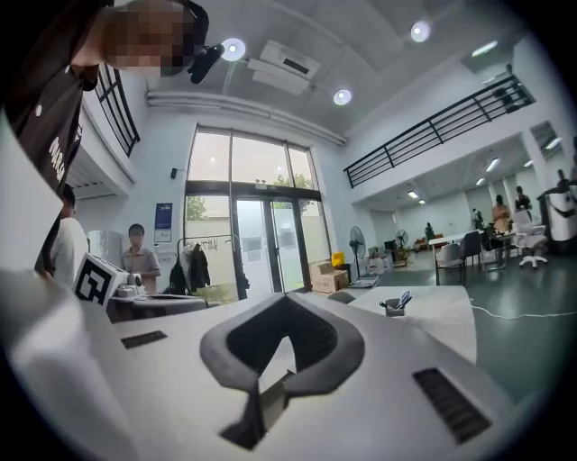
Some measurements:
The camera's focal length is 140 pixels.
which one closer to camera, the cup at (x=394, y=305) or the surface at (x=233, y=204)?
The cup at (x=394, y=305)
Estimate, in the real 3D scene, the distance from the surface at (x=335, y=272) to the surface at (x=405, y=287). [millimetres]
Approximately 2216 mm
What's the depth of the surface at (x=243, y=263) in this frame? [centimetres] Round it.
Approximately 261 cm
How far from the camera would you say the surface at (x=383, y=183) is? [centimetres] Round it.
Approximately 329 cm
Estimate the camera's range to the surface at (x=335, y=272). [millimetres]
Approximately 2839 mm
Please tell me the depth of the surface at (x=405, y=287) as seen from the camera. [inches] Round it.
Approximately 28 in
